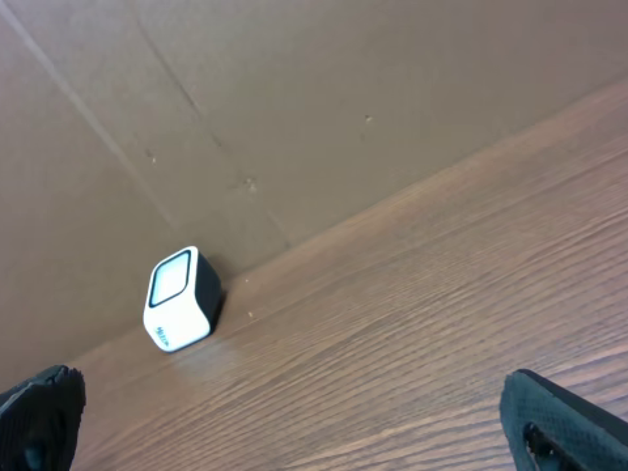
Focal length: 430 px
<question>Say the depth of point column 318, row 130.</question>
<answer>582 millimeters</answer>
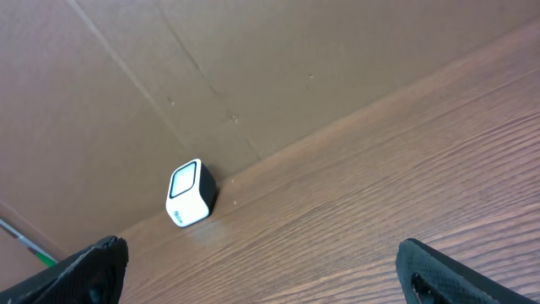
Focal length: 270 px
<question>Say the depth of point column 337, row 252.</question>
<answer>318 millimeters</answer>
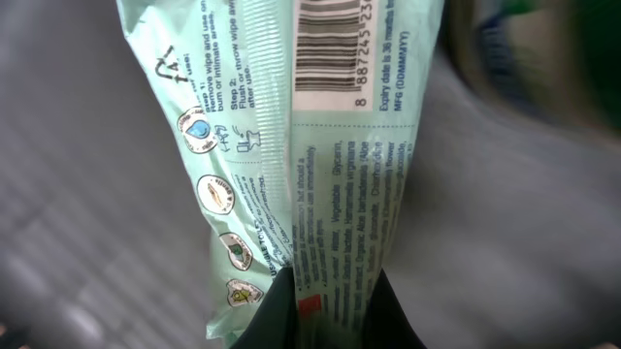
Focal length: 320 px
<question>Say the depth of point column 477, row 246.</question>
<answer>120 millimeters</answer>
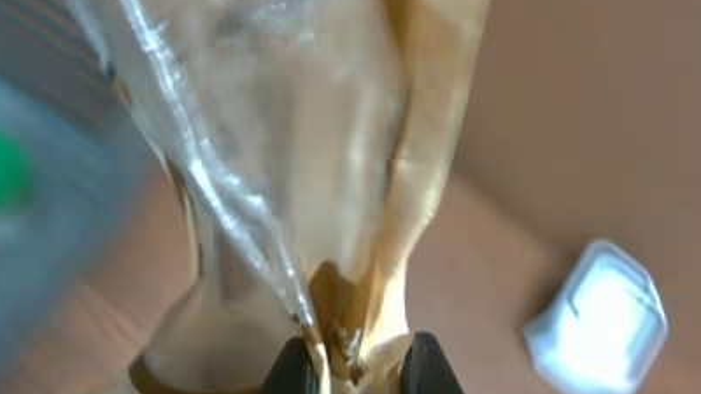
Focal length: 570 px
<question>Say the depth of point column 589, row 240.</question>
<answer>698 millimeters</answer>
